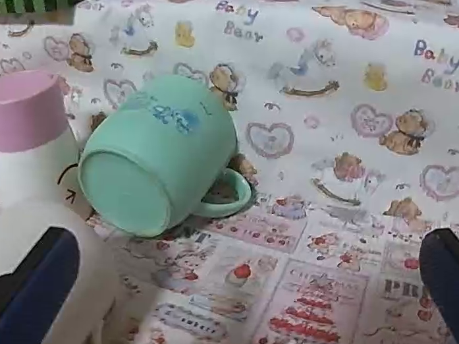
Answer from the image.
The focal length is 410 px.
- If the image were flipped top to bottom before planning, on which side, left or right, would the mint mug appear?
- left
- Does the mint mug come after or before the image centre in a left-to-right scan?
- before
